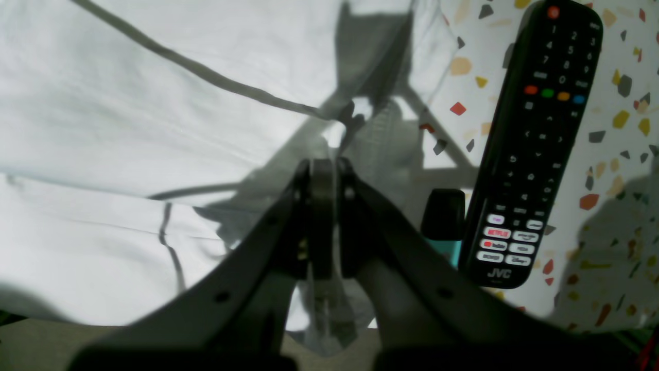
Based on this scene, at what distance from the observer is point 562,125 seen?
0.539 ft

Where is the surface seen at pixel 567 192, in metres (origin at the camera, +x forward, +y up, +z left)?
(0.186, -0.005, -0.159)

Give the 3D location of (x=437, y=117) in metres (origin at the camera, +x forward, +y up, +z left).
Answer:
(0.175, 0.042, -0.067)

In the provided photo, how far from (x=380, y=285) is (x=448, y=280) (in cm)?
2.2

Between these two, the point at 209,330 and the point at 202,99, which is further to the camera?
the point at 202,99

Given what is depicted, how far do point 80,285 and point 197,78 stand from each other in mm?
162

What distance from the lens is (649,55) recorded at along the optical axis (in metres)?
0.176

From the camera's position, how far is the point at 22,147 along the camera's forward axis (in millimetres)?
169

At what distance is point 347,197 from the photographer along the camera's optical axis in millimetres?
95

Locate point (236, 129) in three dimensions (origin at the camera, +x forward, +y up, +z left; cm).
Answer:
(17.2, 3.4, 5.7)

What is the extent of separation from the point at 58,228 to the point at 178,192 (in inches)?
3.29

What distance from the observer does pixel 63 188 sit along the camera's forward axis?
176 millimetres

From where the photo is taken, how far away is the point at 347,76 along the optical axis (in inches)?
6.53

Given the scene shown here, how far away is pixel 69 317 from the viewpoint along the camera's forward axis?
192mm

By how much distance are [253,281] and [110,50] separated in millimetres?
168

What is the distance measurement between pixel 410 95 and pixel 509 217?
0.314ft

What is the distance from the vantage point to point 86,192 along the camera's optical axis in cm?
17.7

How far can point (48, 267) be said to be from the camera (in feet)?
0.609

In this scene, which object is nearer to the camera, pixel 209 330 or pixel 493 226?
pixel 209 330

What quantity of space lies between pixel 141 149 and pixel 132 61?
1.96 inches

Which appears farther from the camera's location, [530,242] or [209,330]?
[530,242]
